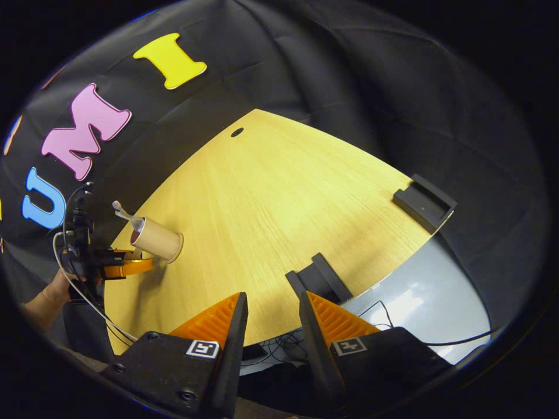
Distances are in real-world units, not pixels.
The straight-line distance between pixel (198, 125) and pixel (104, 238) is 32.6 inches.
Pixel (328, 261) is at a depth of 7.7 inches.
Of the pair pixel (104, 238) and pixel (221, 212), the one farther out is pixel (104, 238).
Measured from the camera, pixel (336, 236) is 8.3 inches away.
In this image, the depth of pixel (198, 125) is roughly 24.5 inches.
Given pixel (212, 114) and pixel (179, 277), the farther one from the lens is pixel (212, 114).
